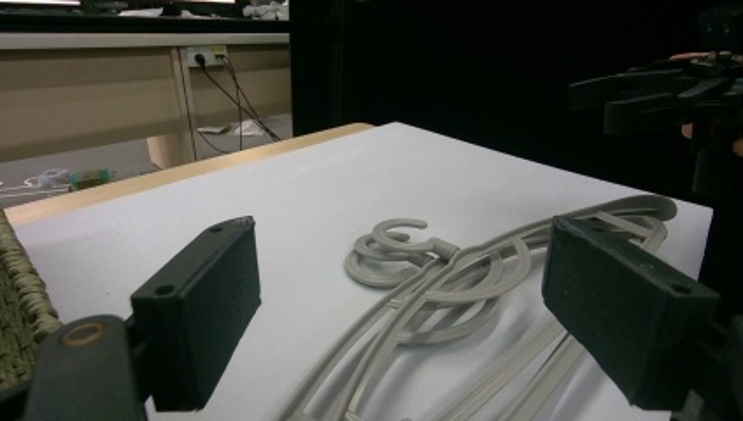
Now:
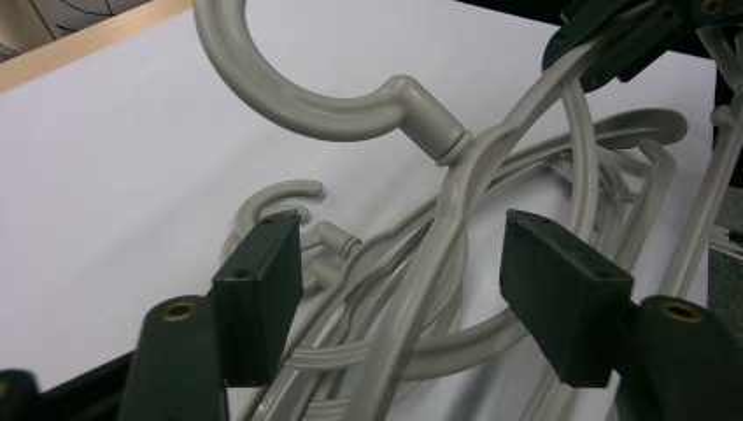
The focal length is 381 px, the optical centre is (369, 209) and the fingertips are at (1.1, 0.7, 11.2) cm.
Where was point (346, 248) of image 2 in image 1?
[451, 251]
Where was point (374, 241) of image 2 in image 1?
[468, 250]
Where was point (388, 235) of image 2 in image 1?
[478, 248]
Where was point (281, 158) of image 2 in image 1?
[394, 209]
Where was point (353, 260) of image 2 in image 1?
[456, 257]
